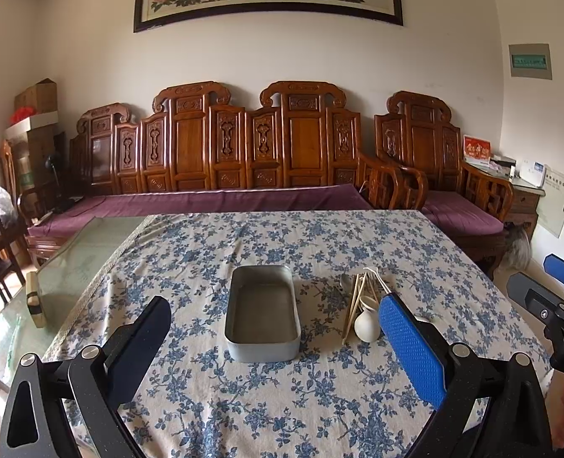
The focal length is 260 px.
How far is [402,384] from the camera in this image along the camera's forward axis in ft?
1.07

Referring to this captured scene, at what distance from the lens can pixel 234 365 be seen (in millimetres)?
376

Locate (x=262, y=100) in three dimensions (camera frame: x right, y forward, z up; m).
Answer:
(-0.109, 1.393, 0.762)

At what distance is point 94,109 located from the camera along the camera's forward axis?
52.57 inches

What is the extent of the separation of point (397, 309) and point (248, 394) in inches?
12.92

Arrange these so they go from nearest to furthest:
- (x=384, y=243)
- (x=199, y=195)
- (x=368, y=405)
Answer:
1. (x=368, y=405)
2. (x=384, y=243)
3. (x=199, y=195)

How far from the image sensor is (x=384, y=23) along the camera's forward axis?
46.63 inches

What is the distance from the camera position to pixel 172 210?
3.996 feet

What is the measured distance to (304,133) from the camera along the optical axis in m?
1.45

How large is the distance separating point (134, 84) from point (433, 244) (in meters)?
1.88

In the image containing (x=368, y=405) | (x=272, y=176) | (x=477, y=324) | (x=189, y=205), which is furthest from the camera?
(x=272, y=176)

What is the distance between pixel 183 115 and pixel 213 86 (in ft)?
0.86

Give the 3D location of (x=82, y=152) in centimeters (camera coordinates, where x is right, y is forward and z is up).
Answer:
(-145.8, 141.4, 55.5)

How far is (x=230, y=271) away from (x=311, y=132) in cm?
112.2

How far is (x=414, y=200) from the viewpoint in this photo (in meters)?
1.10

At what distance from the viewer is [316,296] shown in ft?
1.73

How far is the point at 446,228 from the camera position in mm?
1022

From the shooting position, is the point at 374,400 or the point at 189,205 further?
the point at 189,205

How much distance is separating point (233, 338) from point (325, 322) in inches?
6.90

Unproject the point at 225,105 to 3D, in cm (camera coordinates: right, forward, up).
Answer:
(-33.7, 139.5, 73.8)

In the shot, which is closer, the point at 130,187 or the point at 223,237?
the point at 223,237

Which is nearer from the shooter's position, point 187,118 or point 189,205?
point 189,205

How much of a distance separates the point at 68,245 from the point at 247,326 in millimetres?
745
